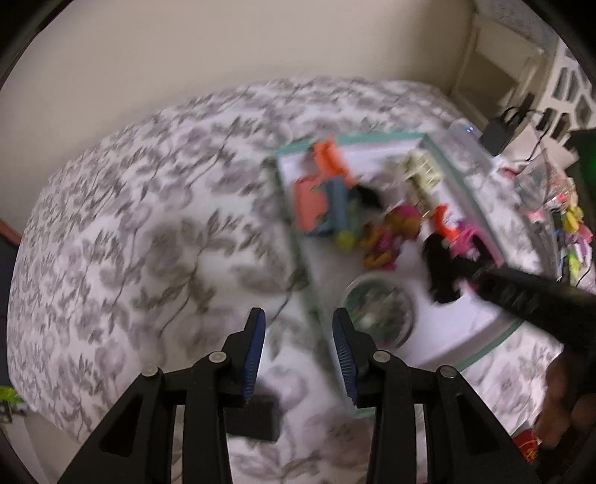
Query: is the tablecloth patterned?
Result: yes, it's floral
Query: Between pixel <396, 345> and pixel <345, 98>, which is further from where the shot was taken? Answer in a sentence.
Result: Checking pixel <345, 98> against pixel <396, 345>, the farther from the camera turns out to be pixel <345, 98>.
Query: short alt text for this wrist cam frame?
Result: Gripper over a floral-covered table with a tray of small items
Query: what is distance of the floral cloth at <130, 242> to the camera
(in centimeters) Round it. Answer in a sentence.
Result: The scene depth at the floral cloth at <130, 242> is 25 cm.
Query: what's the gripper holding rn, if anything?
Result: nothing, the jaws are open and empty
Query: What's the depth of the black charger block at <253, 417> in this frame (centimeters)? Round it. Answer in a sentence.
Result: The distance from the camera to the black charger block at <253, 417> is 16 cm.
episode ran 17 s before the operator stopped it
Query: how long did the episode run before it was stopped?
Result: 17 s
